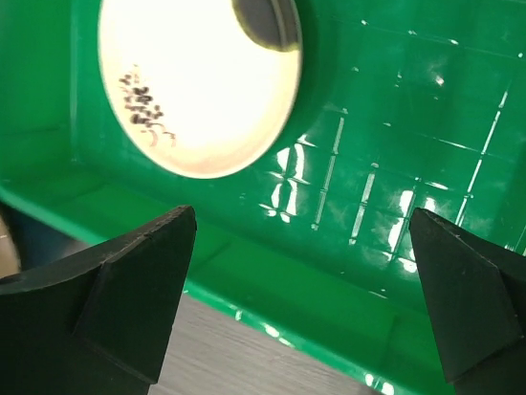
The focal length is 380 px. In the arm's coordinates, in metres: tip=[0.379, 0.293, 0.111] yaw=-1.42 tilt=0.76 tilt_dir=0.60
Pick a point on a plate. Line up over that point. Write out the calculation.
Plate: pixel (201, 39)
Spot straight below the gripper: (359, 173)
Error right in the picture ≈ -0.101 m
Error up in the picture ≈ 0.081 m
Picture right, in the arm's axes = (cos(yaw), sin(yaw)) = (cos(-1.42), sin(-1.42)) = (0.150, -0.989)
Picture up, in the arm's axes = (-sin(yaw), cos(yaw)) = (0.989, 0.150)
Move = error right * picture right + error up * picture up = -0.101 * (0.150, -0.989) + 0.081 * (0.989, 0.150) = (0.065, 0.112) m
Target = tip + move = (0.379, 0.293) + (0.065, 0.112) = (0.444, 0.405) m
Distance to move = sqrt(0.065^2 + 0.112^2) = 0.129 m
Already lined up (within 0.02 m)? 0.129 >= 0.02, so no
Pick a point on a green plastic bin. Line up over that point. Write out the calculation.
Green plastic bin: pixel (453, 98)
Spot straight below the gripper: (359, 173)
Error right in the picture ≈ 0.051 m
Error up in the picture ≈ 0.045 m
Picture right, in the arm's axes = (cos(yaw), sin(yaw)) = (cos(-1.42), sin(-1.42)) = (0.150, -0.989)
Picture up, in the arm's axes = (-sin(yaw), cos(yaw)) = (0.989, 0.150)
Move = error right * picture right + error up * picture up = 0.051 * (0.150, -0.989) + 0.045 * (0.989, 0.150) = (0.052, -0.044) m
Target = tip + move = (0.379, 0.293) + (0.052, -0.044) = (0.431, 0.249) m
Distance to move = sqrt(0.052^2 + (-0.044)^2) = 0.068 m
Already lined up (within 0.02 m)? 0.068 >= 0.02, so no
